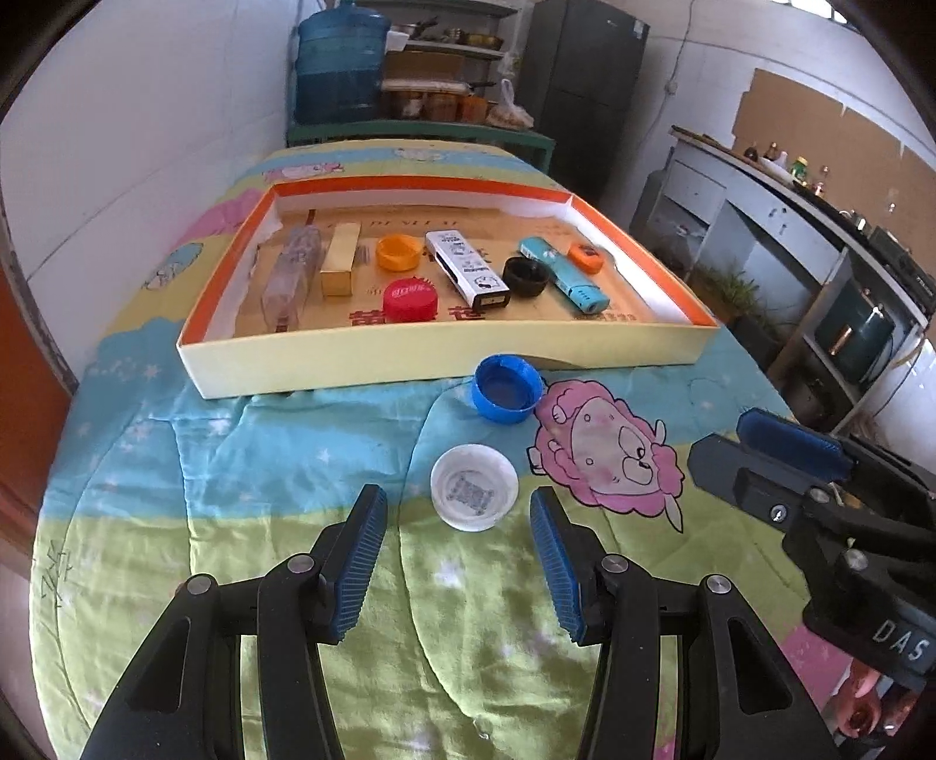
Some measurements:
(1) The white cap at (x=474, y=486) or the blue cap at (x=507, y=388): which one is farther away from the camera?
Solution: It's the blue cap.
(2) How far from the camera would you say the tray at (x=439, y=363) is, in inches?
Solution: Approximately 6.2 in.
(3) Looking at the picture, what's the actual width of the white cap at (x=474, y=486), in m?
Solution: My estimate is 0.031 m.
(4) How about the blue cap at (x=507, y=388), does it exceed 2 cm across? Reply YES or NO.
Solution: YES
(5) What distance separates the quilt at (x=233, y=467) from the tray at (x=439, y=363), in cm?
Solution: It comes to 9.8 cm.
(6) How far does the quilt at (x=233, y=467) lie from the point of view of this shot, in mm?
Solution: 120 mm.
